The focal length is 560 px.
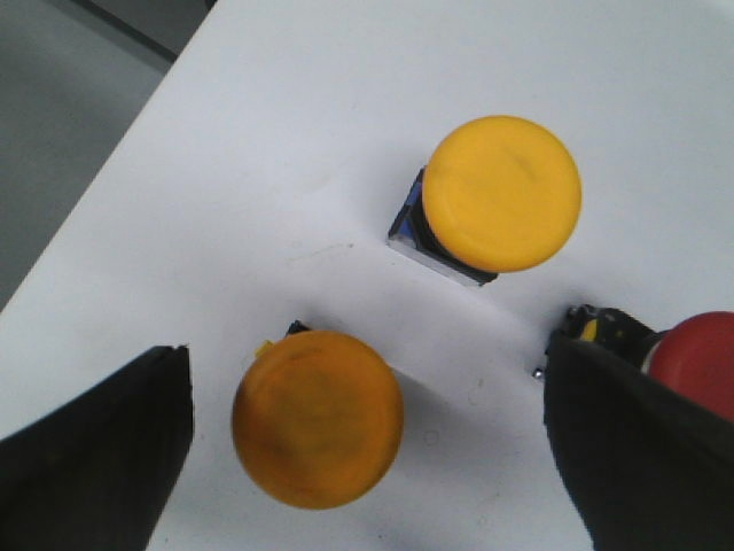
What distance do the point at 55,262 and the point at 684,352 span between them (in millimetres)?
194

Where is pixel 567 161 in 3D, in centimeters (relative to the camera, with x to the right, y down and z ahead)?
(4.8, -2.1, 13.7)

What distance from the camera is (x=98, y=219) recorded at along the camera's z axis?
7.85 inches

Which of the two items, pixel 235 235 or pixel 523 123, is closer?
pixel 523 123

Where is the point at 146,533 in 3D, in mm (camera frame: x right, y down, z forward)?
(-35, 45, 89)

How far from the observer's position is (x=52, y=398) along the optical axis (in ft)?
0.630

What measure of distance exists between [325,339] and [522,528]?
0.121m

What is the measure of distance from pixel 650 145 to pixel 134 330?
203 mm

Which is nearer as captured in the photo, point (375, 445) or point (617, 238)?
point (375, 445)

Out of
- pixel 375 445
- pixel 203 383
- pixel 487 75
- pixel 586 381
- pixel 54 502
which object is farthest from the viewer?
pixel 487 75

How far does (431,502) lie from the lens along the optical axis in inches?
7.76

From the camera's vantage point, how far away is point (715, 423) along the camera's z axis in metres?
0.075

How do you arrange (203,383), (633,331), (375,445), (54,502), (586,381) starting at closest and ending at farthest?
(54,502)
(586,381)
(375,445)
(633,331)
(203,383)

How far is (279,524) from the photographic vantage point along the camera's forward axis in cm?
19.3

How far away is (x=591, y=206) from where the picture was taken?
214 mm

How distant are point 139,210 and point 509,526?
17.1 centimetres

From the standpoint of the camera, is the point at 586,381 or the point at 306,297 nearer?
the point at 586,381

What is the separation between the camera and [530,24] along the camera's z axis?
22.1 centimetres

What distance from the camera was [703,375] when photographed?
0.131 metres

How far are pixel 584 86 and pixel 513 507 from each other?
15.8 centimetres

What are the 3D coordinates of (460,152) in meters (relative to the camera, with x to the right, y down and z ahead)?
(0.022, -0.024, 0.135)

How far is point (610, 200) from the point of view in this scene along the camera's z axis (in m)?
0.215

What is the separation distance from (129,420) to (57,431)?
0.011 metres
